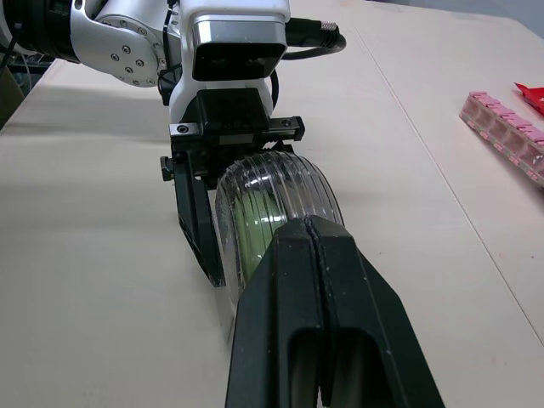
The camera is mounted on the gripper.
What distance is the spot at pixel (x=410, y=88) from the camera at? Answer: 41.5 centimeters
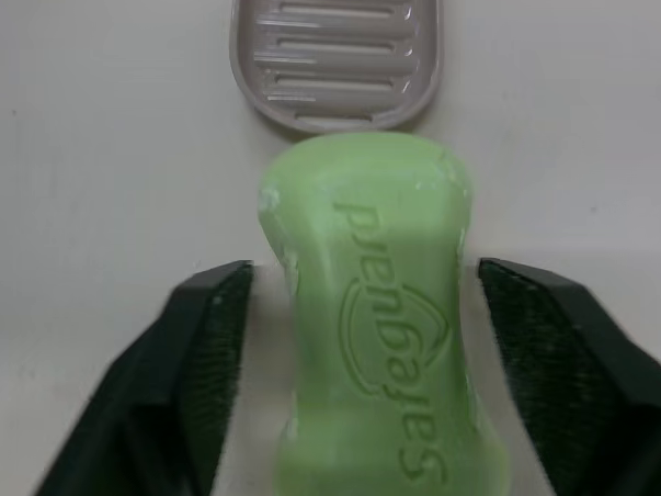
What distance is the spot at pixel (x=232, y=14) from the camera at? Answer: 11.1 centimeters
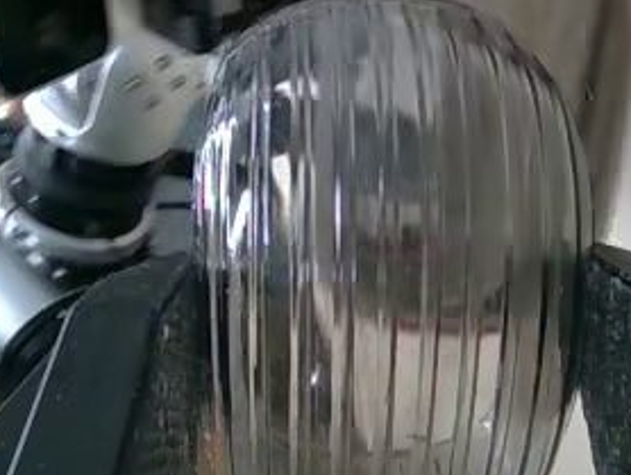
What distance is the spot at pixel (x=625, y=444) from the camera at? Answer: 8.5 centimeters
